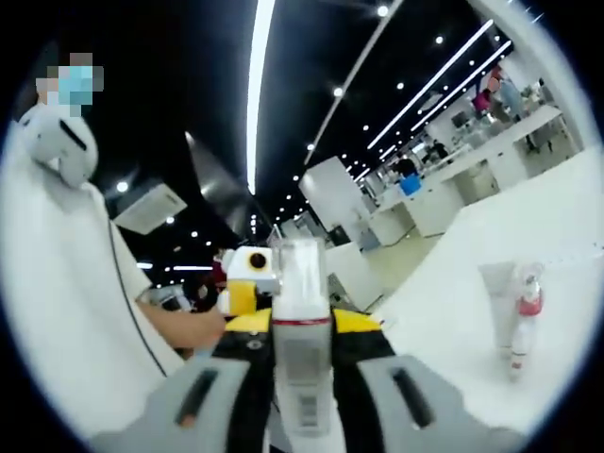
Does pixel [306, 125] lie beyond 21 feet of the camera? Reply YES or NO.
NO.
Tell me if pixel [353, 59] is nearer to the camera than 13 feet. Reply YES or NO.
YES.
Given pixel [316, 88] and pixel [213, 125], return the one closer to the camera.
Pixel [213, 125].
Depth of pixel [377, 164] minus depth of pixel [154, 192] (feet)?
~10.5 feet.
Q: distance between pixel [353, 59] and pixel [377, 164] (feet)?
~11.4 feet.
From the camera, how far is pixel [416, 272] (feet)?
~2.1 feet.
